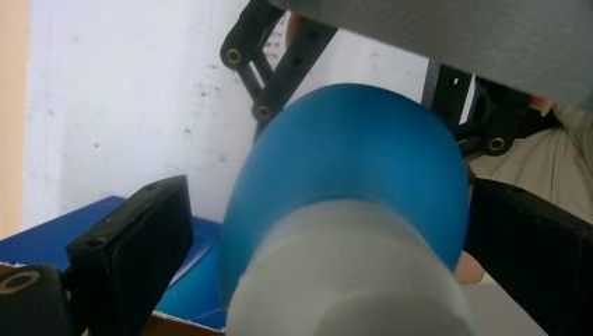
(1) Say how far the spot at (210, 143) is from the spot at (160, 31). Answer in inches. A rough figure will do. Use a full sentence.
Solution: Measured point to point, the spot at (210, 143) and the spot at (160, 31) are 5 in apart.
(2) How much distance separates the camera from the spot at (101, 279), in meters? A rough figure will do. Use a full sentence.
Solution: From the viewpoint of this photo, the spot at (101, 279) is 0.06 m away.
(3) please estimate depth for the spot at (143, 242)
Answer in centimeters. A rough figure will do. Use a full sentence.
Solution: From the viewpoint of this photo, the spot at (143, 242) is 7 cm away.
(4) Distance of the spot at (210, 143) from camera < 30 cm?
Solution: nope
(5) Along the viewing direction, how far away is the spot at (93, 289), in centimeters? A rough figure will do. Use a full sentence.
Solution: The spot at (93, 289) appears at a camera distance of 6 cm.
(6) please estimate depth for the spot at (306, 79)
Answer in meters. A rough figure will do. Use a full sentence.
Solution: The spot at (306, 79) is at a depth of 0.33 m.
